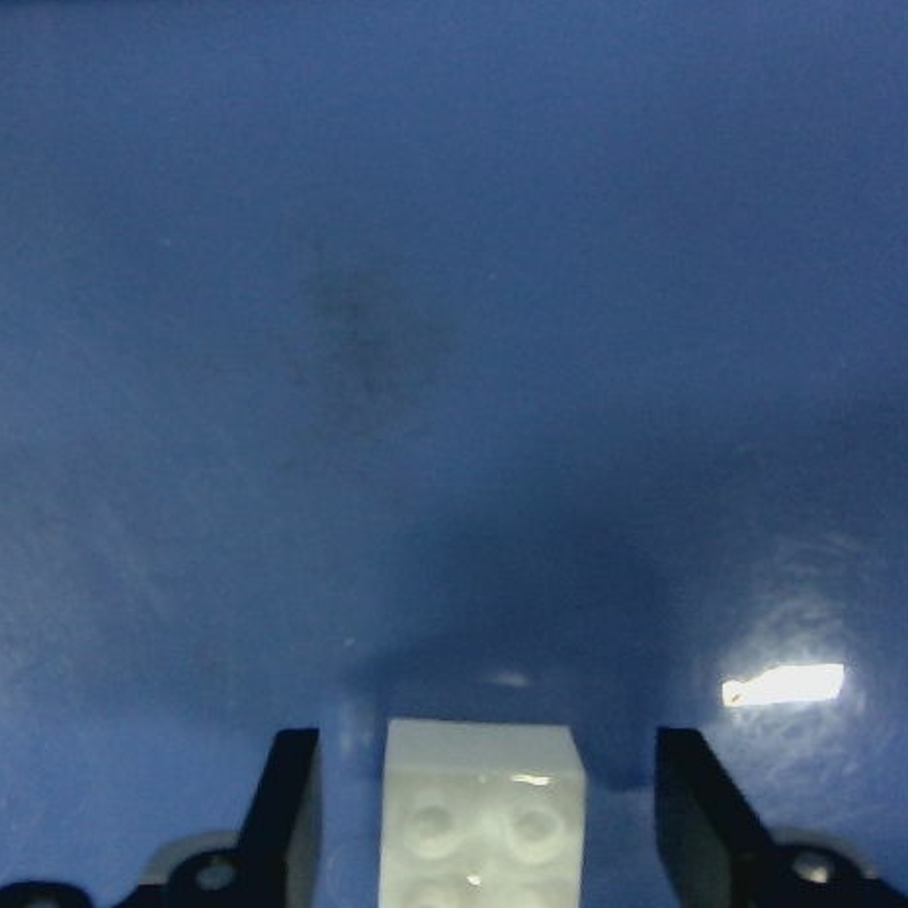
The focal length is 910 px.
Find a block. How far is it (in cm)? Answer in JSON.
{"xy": [483, 815], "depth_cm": 14.4}
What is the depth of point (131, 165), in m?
0.154
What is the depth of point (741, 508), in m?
0.159
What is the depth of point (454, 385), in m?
0.157
